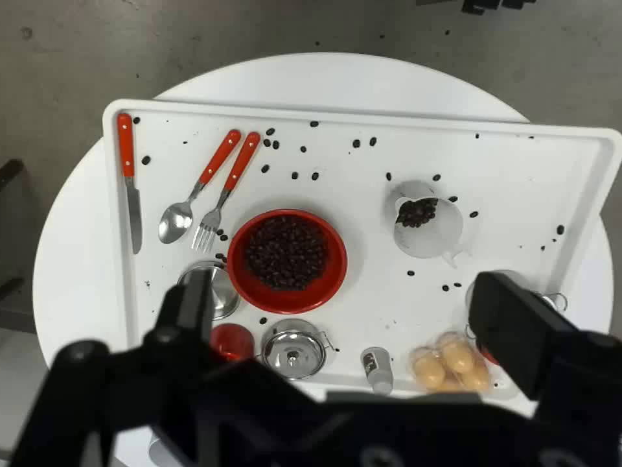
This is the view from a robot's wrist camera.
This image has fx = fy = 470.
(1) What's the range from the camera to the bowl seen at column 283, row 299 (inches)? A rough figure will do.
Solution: 27 in.
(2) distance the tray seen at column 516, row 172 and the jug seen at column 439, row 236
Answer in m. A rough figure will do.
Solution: 0.13 m.
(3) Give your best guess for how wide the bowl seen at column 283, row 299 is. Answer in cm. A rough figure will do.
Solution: 16 cm.
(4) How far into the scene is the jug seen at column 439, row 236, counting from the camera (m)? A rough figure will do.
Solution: 0.67 m.
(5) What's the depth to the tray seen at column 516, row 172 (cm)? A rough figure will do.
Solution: 63 cm.
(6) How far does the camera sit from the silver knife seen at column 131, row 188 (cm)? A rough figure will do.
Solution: 68 cm.
